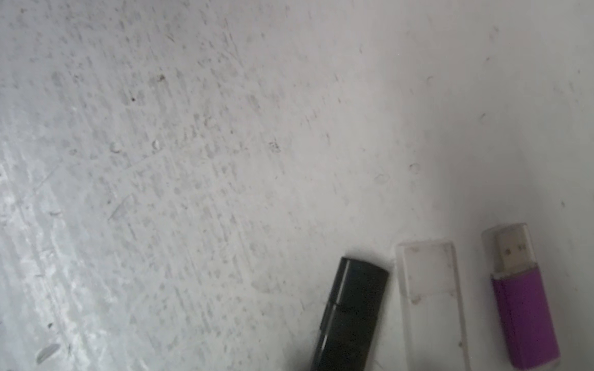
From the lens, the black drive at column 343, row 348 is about 105 mm away.
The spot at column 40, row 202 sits 110 mm from the camera.
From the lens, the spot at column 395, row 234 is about 119 mm away.
